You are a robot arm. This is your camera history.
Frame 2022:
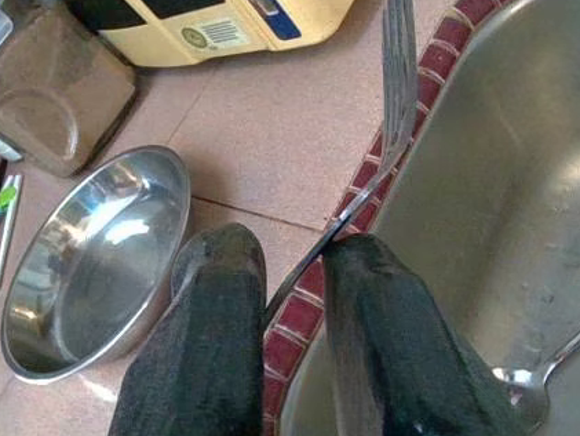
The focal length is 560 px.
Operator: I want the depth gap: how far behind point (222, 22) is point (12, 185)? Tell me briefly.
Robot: Close to 0.193 m.
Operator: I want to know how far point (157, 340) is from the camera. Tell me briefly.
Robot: Point (157, 340) sits about 0.069 m away.
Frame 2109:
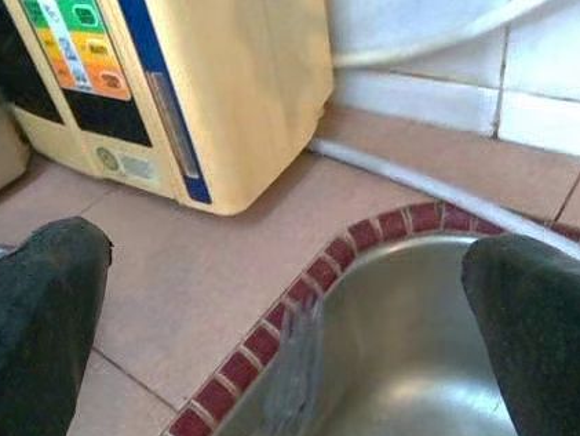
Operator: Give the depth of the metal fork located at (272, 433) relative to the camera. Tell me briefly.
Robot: Close to 0.311 m.
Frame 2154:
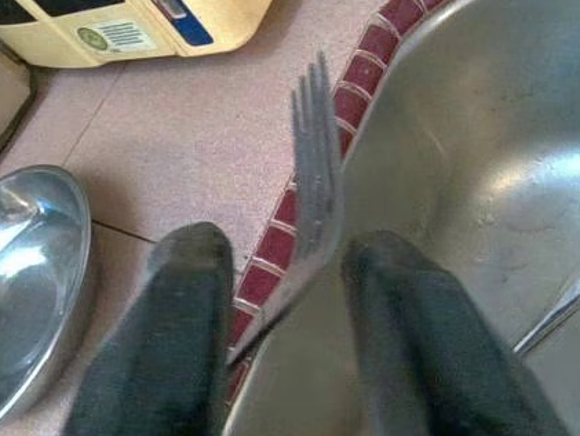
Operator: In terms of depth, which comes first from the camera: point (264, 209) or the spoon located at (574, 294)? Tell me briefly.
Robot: Going with point (264, 209).
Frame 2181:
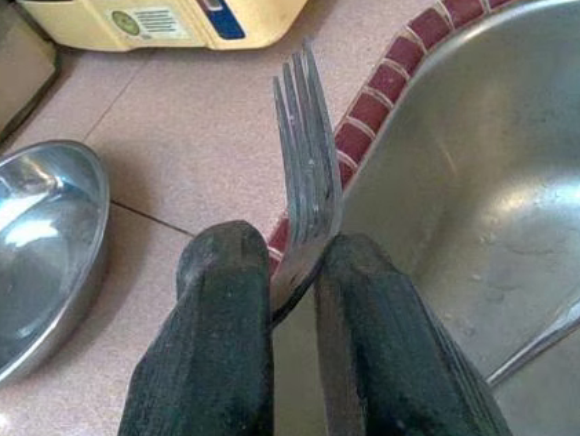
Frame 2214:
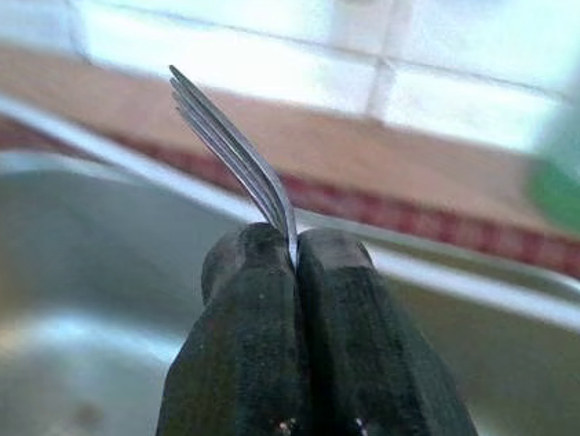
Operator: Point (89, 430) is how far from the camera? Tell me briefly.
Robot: Close to 0.335 m.
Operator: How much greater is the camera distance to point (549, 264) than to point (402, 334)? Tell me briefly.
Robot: Depth difference is 0.207 m.
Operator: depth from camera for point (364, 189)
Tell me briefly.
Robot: Close to 0.297 m.
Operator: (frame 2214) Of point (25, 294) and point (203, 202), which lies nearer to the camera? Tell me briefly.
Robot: The nearer one is point (203, 202).
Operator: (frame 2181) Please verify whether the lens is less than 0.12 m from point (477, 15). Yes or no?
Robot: No
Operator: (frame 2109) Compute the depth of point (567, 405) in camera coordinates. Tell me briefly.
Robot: Maybe 0.077 m.
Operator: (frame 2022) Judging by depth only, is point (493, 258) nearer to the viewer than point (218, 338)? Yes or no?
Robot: No
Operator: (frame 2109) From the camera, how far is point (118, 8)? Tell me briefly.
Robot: Approximately 0.261 m.
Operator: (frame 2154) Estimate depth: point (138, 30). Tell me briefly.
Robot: Roughly 0.288 m.
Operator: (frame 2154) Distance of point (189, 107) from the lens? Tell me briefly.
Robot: Estimated at 0.314 m.
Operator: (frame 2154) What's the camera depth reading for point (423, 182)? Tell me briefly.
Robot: Around 0.320 m.
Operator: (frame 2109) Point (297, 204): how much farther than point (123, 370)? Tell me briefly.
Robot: Around 0.076 m, I think.
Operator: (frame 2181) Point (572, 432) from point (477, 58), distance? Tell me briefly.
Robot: Best guess: 0.206 m.
